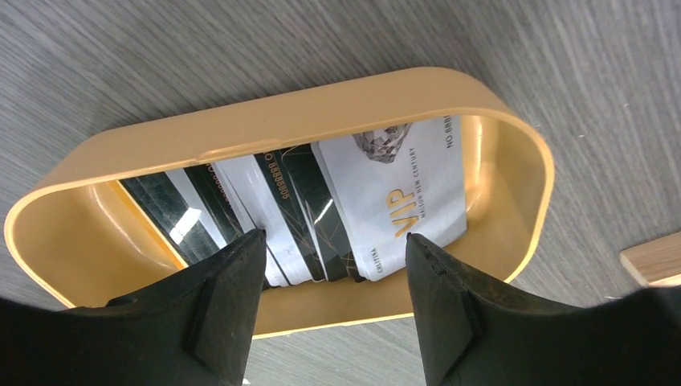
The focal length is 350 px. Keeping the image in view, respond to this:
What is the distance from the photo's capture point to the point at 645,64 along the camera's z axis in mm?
134

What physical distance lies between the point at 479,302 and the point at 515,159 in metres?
0.078

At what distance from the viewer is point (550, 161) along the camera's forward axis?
0.351 feet

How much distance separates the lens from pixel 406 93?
0.108 metres

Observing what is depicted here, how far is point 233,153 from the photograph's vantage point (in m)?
0.101

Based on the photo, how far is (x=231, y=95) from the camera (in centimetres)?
13.4

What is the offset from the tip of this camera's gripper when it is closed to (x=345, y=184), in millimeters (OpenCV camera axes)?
(5, -22, -16)

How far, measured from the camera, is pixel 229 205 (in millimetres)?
139

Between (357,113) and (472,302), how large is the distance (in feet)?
0.198

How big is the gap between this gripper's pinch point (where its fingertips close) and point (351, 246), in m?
0.011

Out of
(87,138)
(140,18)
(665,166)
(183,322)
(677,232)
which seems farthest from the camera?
(677,232)

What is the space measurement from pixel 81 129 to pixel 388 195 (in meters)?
0.127

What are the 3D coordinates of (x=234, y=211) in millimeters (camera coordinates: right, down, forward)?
(-43, 6, 141)

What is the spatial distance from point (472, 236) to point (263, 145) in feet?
0.375

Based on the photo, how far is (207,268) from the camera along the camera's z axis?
97 millimetres

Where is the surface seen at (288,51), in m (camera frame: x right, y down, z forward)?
(-0.019, -0.052, 0.125)

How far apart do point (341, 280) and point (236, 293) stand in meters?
0.079

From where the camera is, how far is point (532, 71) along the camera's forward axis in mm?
134

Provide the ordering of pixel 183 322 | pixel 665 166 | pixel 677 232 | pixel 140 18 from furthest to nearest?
1. pixel 677 232
2. pixel 665 166
3. pixel 140 18
4. pixel 183 322

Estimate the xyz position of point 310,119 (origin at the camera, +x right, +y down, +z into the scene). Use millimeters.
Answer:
(-9, -23, 106)

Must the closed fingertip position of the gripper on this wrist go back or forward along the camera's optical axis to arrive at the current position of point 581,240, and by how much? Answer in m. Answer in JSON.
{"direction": "forward", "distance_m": 0.049}

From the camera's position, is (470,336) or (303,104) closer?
(470,336)

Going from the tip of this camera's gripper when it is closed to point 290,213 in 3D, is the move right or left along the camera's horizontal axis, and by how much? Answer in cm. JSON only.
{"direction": "left", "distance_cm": 1.8}

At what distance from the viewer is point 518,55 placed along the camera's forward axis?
0.130 meters

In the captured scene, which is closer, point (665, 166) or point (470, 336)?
point (470, 336)

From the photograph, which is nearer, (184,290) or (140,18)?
(184,290)

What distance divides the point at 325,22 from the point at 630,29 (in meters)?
0.111
